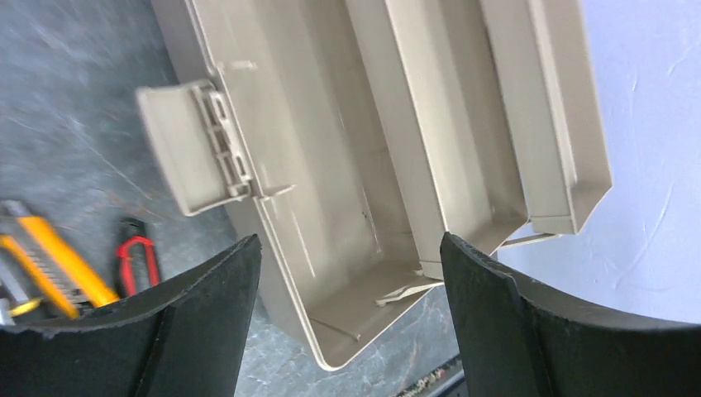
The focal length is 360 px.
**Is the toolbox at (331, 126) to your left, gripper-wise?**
Yes.

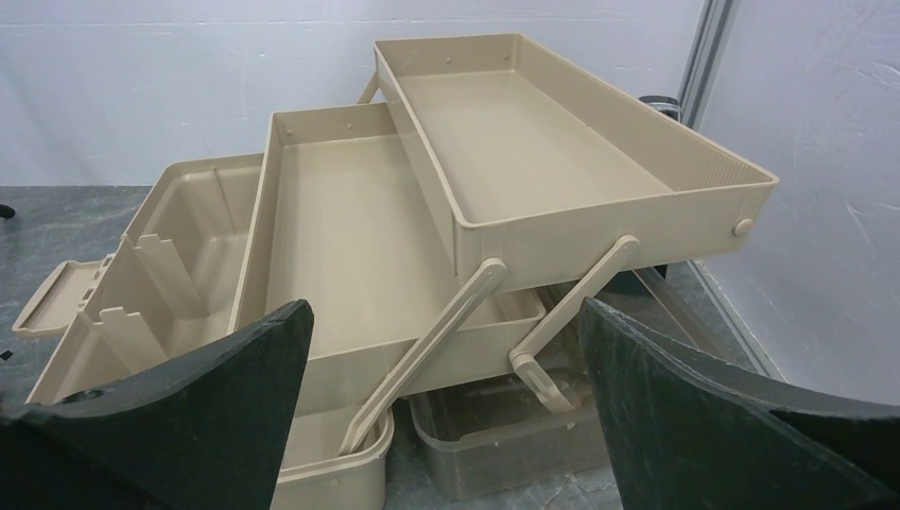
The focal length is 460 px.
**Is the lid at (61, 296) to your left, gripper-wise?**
Yes.

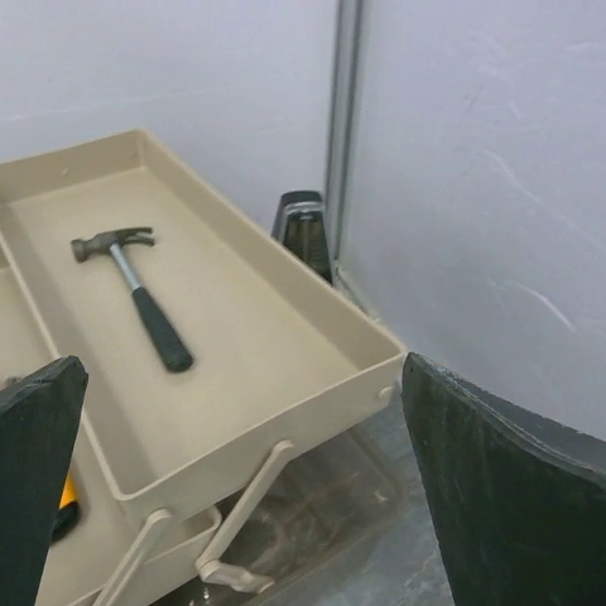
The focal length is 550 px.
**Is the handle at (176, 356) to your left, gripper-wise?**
Yes.

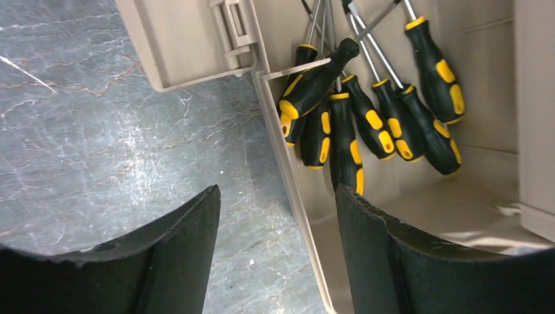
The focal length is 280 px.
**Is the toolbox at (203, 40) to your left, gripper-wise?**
Yes.

